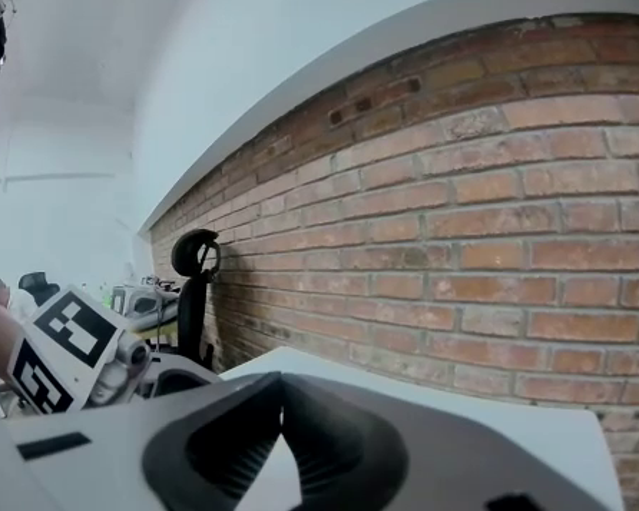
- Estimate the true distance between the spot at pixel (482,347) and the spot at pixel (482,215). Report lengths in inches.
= 9.2
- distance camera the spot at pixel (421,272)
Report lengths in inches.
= 16.0
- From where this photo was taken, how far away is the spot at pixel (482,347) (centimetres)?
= 33.8
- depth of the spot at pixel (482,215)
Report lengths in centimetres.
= 33.5
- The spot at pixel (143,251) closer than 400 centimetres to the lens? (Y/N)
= Y.
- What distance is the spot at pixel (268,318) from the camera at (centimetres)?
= 70.6
